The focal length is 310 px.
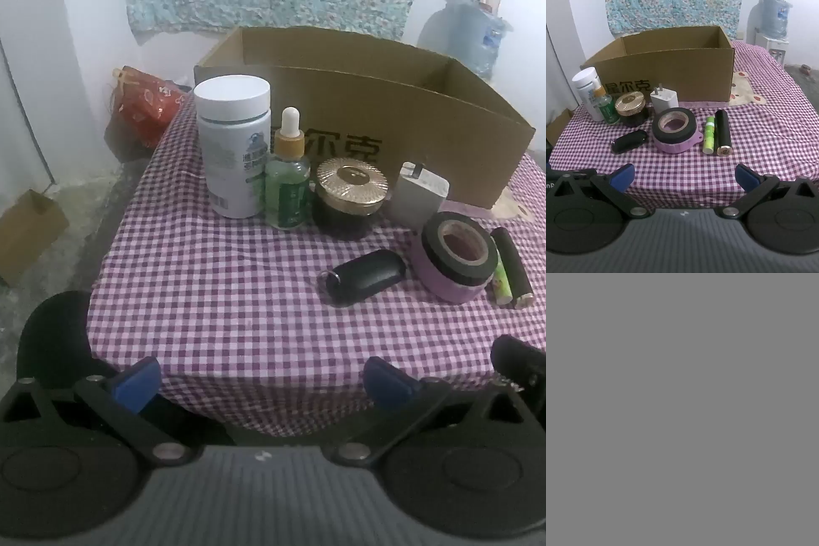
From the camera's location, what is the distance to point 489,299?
0.21 meters

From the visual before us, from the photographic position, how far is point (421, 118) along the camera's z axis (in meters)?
0.21

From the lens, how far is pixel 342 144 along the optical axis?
0.814ft

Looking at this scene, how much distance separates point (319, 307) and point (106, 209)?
1001 mm

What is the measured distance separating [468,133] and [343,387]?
236mm

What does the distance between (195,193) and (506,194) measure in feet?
1.24

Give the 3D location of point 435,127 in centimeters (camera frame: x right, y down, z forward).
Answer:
(14.0, -12.4, 21.8)

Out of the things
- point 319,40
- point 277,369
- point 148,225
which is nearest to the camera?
point 277,369

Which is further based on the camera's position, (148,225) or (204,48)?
(204,48)

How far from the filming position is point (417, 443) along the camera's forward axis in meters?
0.06

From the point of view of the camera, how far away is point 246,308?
0.21m

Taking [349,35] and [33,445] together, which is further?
[349,35]

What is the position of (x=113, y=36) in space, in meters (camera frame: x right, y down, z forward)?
(-0.605, -0.930, 0.827)

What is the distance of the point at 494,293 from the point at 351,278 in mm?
140

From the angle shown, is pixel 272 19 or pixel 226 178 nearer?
pixel 226 178

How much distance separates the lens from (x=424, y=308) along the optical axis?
21.2cm

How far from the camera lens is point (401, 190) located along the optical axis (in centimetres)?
22.4

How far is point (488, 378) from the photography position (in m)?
0.18

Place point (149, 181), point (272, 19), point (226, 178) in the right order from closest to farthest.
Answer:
1. point (226, 178)
2. point (149, 181)
3. point (272, 19)

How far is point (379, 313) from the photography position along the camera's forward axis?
21.0cm

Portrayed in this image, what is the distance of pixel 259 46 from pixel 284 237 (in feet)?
0.98

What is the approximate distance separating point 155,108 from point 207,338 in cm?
95.8

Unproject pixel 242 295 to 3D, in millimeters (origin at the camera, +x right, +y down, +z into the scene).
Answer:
(-21, 15, 212)
